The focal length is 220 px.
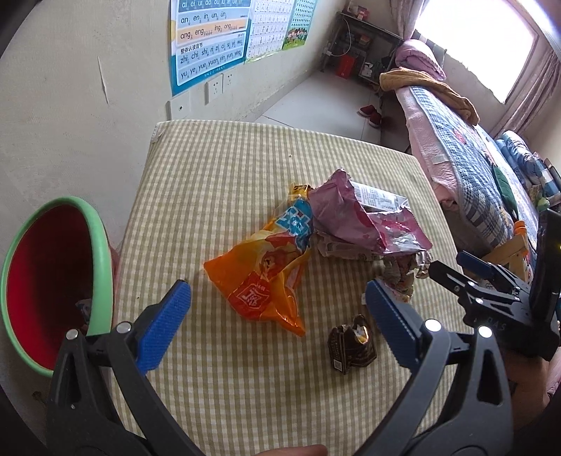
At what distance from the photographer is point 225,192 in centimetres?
27.5

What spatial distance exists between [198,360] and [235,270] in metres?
0.102

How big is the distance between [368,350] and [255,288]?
0.431ft

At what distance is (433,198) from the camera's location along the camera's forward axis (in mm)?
370

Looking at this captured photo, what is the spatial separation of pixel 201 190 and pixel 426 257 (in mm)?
292

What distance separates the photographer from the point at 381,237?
20.0 centimetres

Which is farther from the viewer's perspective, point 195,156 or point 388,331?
point 195,156

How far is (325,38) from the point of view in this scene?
1444 millimetres

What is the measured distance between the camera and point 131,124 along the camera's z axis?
39.4cm

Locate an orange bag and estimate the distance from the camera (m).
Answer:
[267, 281], 0.192 m

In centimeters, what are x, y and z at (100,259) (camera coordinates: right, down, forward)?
(-18.3, 4.0, 16.1)

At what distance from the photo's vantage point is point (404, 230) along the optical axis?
22.5 centimetres

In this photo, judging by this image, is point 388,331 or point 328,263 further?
point 328,263

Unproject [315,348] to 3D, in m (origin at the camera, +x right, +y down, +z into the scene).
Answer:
(0.038, 0.136, 0.197)

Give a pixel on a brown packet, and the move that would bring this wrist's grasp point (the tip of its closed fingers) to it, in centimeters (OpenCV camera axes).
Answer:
[351,346], offset (6.7, 8.2, 3.6)

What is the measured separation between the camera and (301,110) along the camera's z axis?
1.280 metres

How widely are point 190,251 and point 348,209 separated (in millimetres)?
175

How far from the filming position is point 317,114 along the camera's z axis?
4.268 ft

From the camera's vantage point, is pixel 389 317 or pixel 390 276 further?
pixel 390 276
